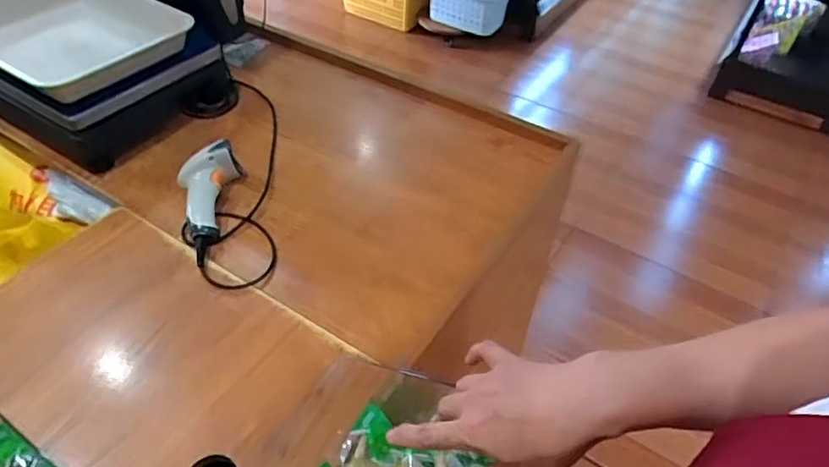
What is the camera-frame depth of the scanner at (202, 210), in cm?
79.2
